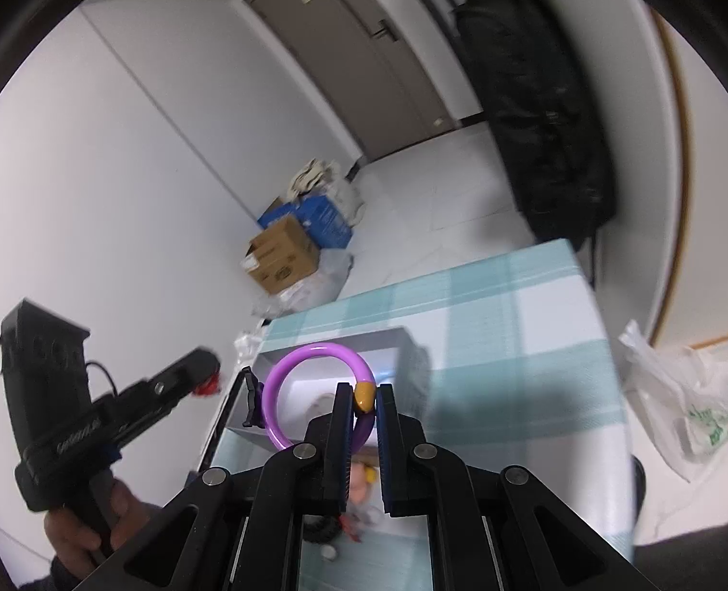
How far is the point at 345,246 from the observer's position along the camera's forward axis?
1.503m

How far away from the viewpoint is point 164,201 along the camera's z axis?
0.957 metres

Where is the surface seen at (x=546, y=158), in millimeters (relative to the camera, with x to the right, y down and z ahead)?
(247, -191, 317)

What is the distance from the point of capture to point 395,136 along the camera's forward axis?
2.245 metres

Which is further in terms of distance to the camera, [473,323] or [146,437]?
[146,437]

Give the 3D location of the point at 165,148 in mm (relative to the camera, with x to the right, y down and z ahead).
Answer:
(-861, -662, 963)

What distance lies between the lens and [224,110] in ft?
4.179

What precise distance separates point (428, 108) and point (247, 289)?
1.934m

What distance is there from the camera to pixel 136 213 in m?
0.847

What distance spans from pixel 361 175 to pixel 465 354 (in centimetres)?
233.5

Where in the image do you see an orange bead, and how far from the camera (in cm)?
(365, 397), 11.1 cm

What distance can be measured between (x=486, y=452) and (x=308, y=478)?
6.43 inches

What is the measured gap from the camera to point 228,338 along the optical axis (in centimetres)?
113.2

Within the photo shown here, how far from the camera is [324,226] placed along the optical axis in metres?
1.383

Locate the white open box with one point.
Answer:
(396, 341)

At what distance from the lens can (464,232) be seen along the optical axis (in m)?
1.097

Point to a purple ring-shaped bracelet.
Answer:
(309, 355)

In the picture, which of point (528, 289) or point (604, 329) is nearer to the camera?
point (604, 329)

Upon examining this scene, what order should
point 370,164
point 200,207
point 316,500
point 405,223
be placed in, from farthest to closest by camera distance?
point 370,164 → point 405,223 → point 200,207 → point 316,500

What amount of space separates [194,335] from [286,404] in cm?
87.6
